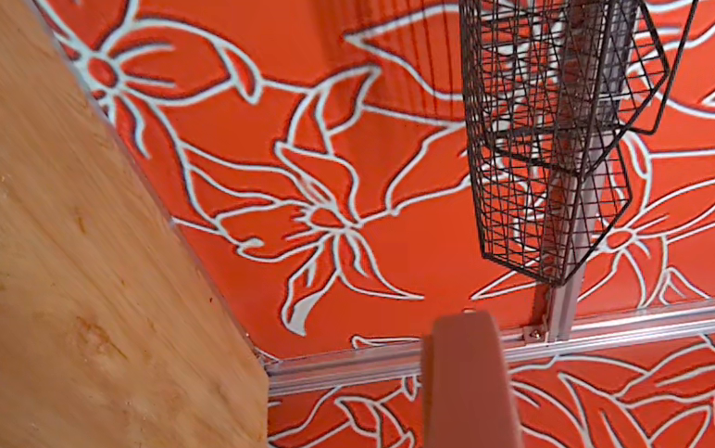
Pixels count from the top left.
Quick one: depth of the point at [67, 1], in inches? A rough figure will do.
19 in

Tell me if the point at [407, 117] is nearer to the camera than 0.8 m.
Yes

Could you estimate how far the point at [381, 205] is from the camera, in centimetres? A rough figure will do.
65 cm

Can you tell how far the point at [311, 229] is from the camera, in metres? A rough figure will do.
0.67 m

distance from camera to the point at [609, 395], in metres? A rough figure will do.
0.78 m

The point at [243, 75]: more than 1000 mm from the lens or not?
No

